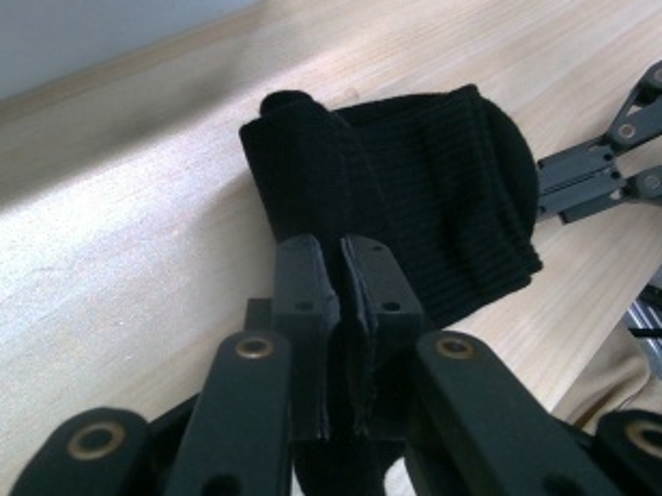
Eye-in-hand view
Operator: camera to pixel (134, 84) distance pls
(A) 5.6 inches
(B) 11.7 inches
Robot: (A)
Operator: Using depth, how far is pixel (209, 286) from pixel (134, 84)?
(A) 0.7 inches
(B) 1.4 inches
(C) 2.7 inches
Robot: (C)
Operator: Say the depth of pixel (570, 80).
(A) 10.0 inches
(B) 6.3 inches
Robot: (A)
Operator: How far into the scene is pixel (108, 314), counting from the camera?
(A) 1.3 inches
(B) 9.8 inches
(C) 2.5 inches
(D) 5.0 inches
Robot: (D)
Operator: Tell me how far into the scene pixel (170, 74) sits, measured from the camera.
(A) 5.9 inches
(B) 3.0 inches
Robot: (A)
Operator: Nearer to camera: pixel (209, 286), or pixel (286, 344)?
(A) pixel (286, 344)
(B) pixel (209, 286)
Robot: (A)
